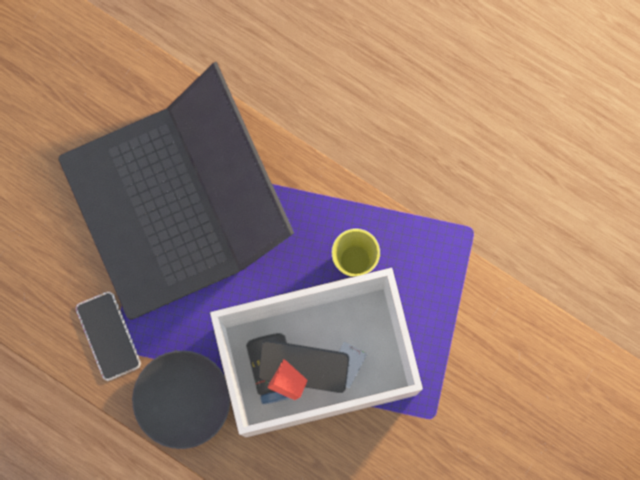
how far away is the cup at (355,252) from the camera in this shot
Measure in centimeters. 304 cm
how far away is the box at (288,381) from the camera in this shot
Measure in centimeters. 291 cm
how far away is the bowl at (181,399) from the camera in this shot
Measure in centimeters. 301 cm
